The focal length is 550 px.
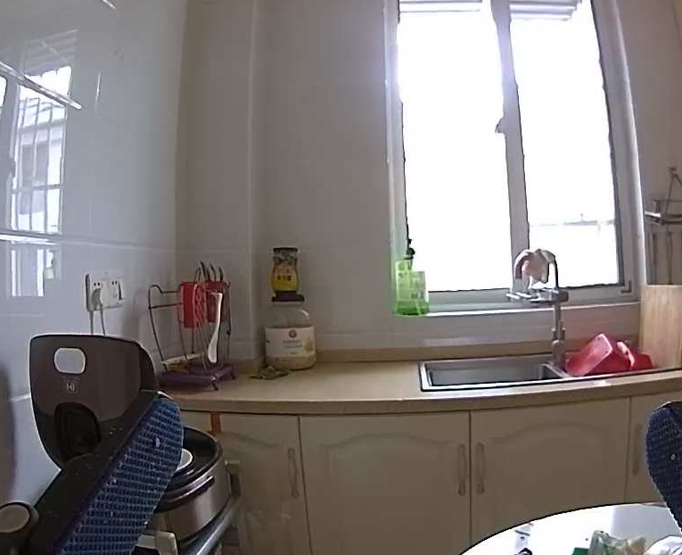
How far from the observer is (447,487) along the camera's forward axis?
1.328 meters

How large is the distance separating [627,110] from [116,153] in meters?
1.745

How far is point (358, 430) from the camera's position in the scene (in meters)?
1.353

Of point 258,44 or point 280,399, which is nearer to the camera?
point 280,399

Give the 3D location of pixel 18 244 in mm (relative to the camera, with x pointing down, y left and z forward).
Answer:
(-51, 619, 951)

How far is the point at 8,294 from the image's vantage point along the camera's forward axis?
916mm

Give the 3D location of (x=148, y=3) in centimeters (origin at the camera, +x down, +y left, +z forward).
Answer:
(-79.5, 59.7, 147.4)

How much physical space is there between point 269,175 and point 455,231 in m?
0.683

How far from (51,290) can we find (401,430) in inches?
33.97

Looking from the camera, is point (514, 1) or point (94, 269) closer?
point (94, 269)

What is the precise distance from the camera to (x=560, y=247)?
196.3 centimetres

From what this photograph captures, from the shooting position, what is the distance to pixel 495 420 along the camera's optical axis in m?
1.312

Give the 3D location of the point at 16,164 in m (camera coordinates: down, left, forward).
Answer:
(-0.202, 0.631, 0.943)

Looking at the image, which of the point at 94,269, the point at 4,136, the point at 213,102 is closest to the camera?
the point at 4,136

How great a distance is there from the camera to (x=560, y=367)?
1.655 meters

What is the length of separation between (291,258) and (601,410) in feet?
3.462

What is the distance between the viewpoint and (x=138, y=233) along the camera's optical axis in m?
1.475

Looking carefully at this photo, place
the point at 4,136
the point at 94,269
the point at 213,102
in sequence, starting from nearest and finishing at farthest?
the point at 4,136 → the point at 94,269 → the point at 213,102

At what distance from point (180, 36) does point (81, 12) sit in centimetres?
63.6

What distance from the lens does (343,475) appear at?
1.357 meters

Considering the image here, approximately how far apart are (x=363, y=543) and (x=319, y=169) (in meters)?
1.201

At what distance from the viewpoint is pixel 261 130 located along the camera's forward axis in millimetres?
1895

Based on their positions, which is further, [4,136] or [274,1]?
[274,1]
